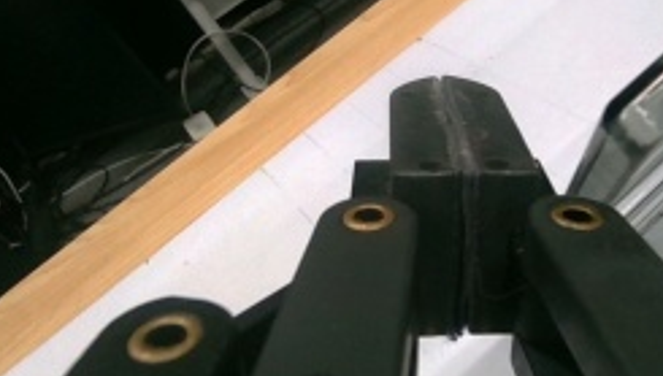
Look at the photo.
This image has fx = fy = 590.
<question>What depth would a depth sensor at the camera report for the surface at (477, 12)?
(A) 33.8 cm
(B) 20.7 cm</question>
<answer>A</answer>
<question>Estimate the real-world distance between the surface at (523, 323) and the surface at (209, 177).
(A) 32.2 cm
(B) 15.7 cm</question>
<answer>A</answer>
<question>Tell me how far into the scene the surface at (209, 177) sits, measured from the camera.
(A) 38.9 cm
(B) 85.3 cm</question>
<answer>A</answer>
